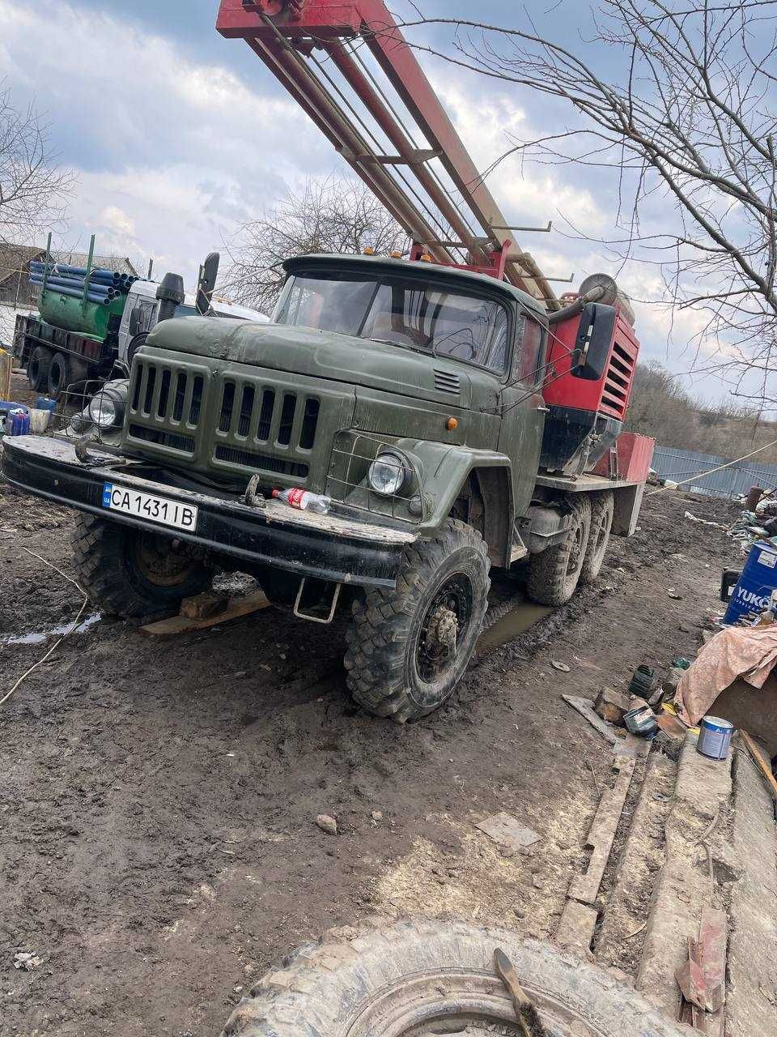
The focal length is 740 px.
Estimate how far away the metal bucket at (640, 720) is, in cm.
462.1
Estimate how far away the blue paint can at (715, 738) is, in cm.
415.6
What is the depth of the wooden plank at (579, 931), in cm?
275.6
